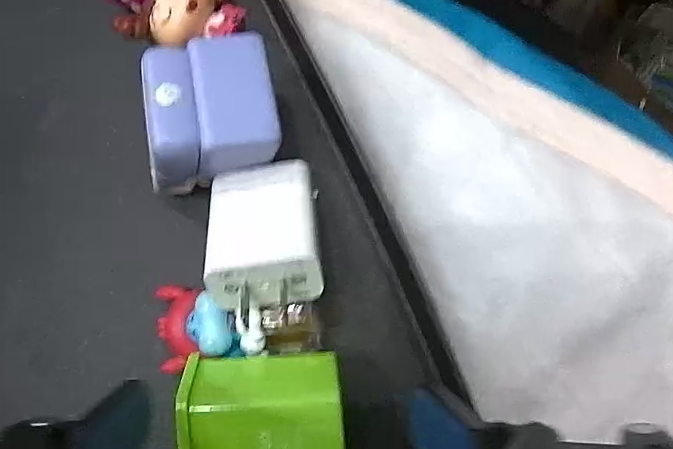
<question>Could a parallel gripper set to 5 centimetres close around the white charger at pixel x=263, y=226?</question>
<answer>Yes</answer>
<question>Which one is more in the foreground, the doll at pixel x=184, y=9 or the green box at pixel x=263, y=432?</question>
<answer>The green box</answer>
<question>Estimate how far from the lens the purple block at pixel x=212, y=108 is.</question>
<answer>Around 18.4 centimetres</answer>
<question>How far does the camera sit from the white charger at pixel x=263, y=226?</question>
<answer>Around 18.2 centimetres</answer>
